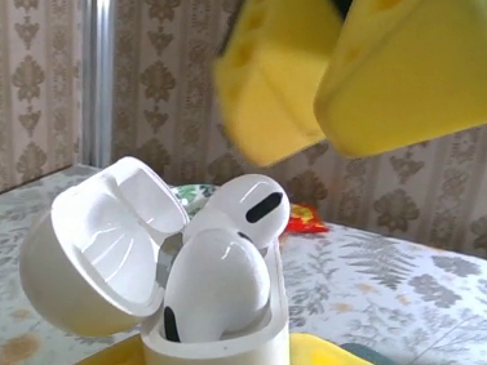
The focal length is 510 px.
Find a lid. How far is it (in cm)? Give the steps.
Location: (91, 253)
Endpoints: (66, 189), (145, 317)
Span in the image = sqrt((145 - 66)^2 + (317 - 189)^2) = 150 px
Real span: about 2.1 cm
Distance = focal length * real span / span in the image = 510 * 2.1 / 150 = 7.1 cm
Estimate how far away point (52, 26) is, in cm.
79.3
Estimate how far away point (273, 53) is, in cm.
13.8
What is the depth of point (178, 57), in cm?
84.0
